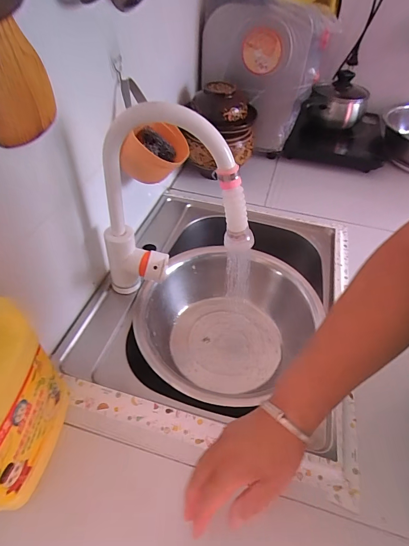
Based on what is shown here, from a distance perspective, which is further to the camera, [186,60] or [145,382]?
[186,60]

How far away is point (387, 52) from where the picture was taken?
0.966 metres

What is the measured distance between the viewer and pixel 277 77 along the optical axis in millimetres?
838

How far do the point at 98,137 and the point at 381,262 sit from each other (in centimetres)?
50.0

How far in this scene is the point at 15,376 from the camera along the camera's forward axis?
328mm

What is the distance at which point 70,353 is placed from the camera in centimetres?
51.7

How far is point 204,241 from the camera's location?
0.830 meters

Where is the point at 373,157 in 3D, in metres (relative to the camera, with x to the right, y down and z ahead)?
(0.496, -0.341, 0.971)

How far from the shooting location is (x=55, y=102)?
15.48 inches

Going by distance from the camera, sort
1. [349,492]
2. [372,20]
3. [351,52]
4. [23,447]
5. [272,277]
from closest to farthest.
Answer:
[23,447] < [349,492] < [272,277] < [372,20] < [351,52]

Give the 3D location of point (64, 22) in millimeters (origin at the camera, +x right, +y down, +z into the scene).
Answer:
(-176, -315, 414)

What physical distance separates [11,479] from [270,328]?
0.493 meters

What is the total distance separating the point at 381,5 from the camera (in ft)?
2.999

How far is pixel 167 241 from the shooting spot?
28.67 inches

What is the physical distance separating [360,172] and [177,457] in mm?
897

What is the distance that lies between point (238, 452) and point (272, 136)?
33.95 inches

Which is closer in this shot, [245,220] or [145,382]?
[245,220]

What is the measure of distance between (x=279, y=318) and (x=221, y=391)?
0.582 feet

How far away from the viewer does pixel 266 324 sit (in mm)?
692

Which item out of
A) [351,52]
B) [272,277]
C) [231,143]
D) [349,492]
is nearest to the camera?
[349,492]

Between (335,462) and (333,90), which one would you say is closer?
(335,462)

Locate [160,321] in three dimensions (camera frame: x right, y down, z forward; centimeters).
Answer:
(-8.3, 9.0, 61.6)

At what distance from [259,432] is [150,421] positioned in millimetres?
197
